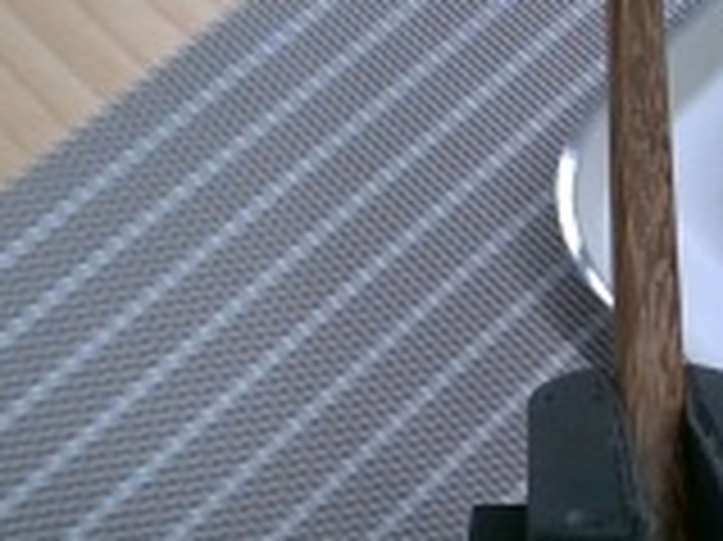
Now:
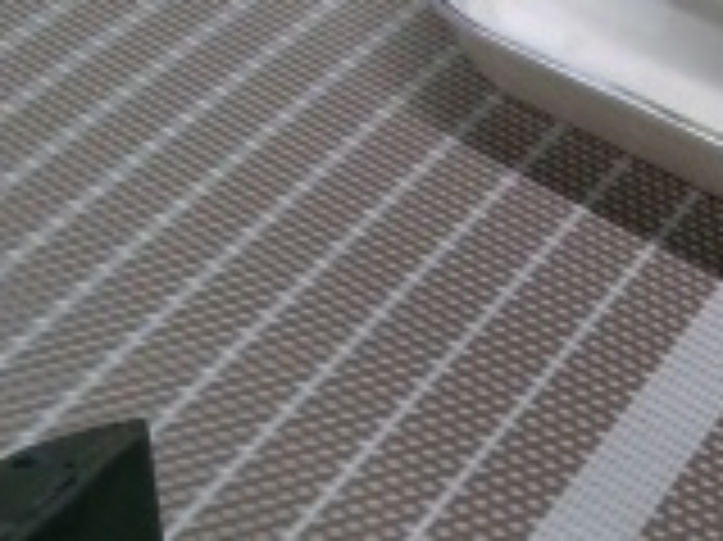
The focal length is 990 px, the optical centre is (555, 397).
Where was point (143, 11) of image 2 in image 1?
[316, 158]
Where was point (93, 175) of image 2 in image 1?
[270, 341]
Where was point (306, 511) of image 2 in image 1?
out of view
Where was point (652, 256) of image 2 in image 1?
hidden
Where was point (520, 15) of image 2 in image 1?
hidden
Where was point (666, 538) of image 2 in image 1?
out of view
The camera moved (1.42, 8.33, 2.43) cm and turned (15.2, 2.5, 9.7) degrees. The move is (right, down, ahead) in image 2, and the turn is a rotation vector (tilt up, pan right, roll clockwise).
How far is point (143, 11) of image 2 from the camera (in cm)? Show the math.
In image 1: (316, 158)
Lens distortion: small
Without the rotation = (316, 158) rotated by (-15.2, -2.5, -9.7) degrees = (261, 469)
Shift in y = 469 - 11 = 458 px
Pixels from centre = 469 - 397 = 72 px
Depth = (focal length * move down - pixels from centre * move ahead) / shift = (990 * 8.33 - 72 * 2.43) / 458 = (8246.7 - 174.96) / 458 = 8071.74 / 458 = 17.6 cm
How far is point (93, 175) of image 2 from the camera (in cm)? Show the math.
In image 1: (270, 341)
Lens distortion: small
Without the rotation = (270, 341) rotated by (-15.2, -2.5, -9.7) degrees = (231, 662)
Shift in y = 662 - 175 = 487 px
Pixels from centre = 662 - 397 = 265 px
Depth = (focal length * move down - pixels from centre * move ahead) / shift = (990 * 8.33 - 265 * 2.43) / 487 = (8246.7 - 643.95) / 487 = 7602.75 / 487 = 15.6 cm
